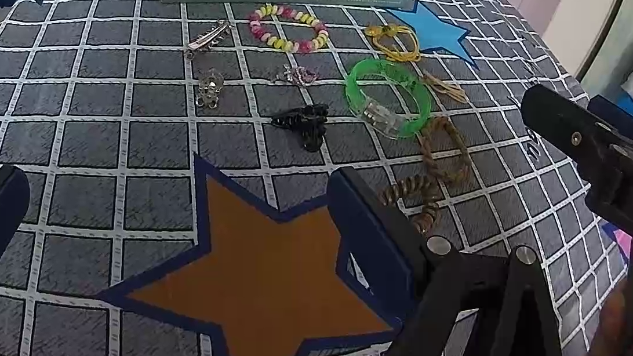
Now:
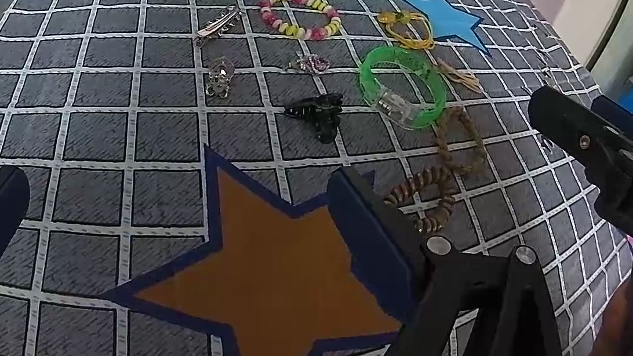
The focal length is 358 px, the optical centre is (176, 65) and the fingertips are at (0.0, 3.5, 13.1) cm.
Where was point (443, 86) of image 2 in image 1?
[428, 97]
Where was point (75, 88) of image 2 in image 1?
[70, 97]
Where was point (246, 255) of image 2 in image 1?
[234, 258]
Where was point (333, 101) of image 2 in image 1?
[319, 111]
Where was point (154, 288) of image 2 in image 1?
[146, 289]
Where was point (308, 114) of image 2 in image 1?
[294, 124]
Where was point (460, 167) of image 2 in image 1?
[444, 174]
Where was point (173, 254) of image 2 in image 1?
[164, 256]
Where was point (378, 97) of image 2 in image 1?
[363, 107]
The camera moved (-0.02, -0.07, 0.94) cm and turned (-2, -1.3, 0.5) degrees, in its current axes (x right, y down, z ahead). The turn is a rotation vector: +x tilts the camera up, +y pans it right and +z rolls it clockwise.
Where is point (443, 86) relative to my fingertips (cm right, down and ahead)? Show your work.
Same point in image 1: (428, 97)
Lens distortion: too large to triangulate
Depth by eye ~ 22.0 cm
Right of the camera ~ 20.7 cm
Down from the camera ~ 1.7 cm
Offset = (right, down, depth) - fingertips = (20.7, 1.7, 22.0) - (0.0, 3.5, 13.1) = (20.7, -1.8, 8.9) cm
If I closed now, would that point be between the fingertips? no
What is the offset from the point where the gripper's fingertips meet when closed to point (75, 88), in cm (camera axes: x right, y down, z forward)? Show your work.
Same point in image 1: (70, 97)
Lens distortion: small
With the camera's turn undone = (70, 97) rotated by (2, 1.3, -0.5) degrees = (79, 85)
Parallax in x = 79 - 75 = 4 px, too small to triangulate
Depth by eye ~ 23.8 cm
Right of the camera ~ -6.9 cm
Down from the camera ~ 1.6 cm
Offset = (right, down, depth) - fingertips = (-6.9, 1.6, 23.8) - (0.0, 3.5, 13.1) = (-6.9, -1.9, 10.7) cm
If I closed now, would that point be between the fingertips? no
